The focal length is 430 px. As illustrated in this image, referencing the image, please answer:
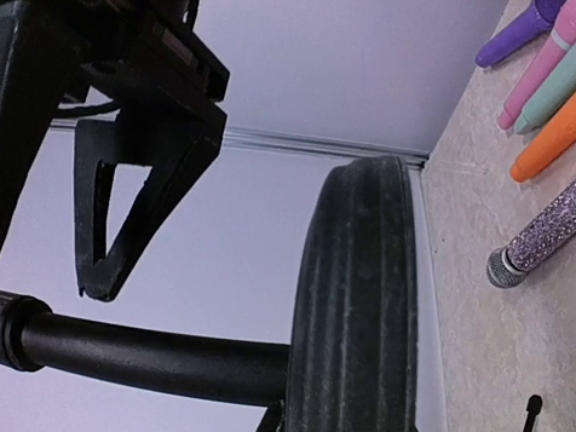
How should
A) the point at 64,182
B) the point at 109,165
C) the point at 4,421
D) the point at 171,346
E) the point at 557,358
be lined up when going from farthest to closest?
the point at 64,182
the point at 4,421
the point at 557,358
the point at 109,165
the point at 171,346

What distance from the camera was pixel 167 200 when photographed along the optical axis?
0.510 feet

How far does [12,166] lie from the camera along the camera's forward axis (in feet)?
0.30

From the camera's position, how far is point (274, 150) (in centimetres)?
92.4

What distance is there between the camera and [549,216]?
0.37m

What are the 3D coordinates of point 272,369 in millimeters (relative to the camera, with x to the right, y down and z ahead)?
(-4, 36, 96)

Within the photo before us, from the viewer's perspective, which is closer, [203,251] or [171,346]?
[171,346]

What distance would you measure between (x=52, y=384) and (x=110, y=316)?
163 mm

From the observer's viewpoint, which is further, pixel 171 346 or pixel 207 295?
pixel 207 295

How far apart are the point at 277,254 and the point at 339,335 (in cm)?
73.0

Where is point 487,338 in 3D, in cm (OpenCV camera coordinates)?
(26.8, 17.0, 52.4)

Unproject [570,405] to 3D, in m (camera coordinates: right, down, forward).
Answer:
(0.276, 0.194, 0.331)

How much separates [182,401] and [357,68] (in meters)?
0.66

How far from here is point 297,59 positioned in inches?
29.80

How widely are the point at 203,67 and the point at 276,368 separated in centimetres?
10.8

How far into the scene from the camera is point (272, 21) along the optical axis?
69.1cm

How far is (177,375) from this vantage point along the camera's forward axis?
99mm

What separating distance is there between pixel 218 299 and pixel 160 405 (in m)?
0.21

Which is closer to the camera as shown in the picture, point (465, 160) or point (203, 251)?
point (465, 160)

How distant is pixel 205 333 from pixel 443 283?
0.42 meters

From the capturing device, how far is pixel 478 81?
0.63 m

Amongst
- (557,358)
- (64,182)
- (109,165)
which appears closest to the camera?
(109,165)

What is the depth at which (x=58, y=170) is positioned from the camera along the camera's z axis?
2.790 feet
